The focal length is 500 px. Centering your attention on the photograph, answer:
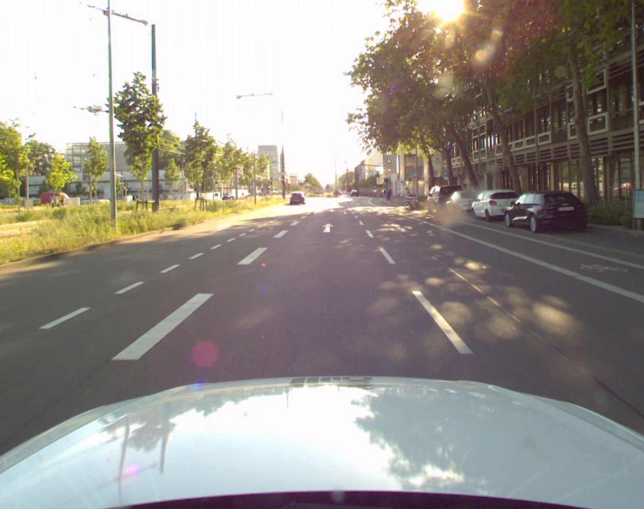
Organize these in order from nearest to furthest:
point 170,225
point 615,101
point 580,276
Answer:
point 580,276 → point 170,225 → point 615,101

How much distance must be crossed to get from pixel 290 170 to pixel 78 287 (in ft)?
222

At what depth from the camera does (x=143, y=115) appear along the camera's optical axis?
62.8 ft

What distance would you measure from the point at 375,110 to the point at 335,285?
38.2 m

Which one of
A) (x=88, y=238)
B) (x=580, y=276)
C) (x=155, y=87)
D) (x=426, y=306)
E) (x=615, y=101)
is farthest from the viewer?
(x=615, y=101)

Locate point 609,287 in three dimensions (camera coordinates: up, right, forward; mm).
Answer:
(-476, 4440, 7910)

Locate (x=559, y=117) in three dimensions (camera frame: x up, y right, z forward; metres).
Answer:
(10.05, 17.62, 36.32)

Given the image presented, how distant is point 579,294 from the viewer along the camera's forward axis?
7422 millimetres

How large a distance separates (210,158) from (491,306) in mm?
25156

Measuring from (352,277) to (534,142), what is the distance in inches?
1368

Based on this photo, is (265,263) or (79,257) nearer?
(265,263)

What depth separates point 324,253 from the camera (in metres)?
12.0

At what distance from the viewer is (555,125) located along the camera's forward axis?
37.5 metres

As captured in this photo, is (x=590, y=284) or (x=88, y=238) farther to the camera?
(x=88, y=238)

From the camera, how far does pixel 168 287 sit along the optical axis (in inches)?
312

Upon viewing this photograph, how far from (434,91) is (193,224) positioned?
1541 cm

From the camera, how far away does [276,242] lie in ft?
49.0

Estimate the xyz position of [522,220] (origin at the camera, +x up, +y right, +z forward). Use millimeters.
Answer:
(1291, 7409, 18584)

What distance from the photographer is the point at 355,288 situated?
793 centimetres

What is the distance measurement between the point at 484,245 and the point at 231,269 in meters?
7.34

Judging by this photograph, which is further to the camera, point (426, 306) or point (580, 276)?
point (580, 276)

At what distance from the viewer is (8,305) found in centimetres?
686

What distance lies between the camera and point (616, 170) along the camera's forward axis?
3037 cm
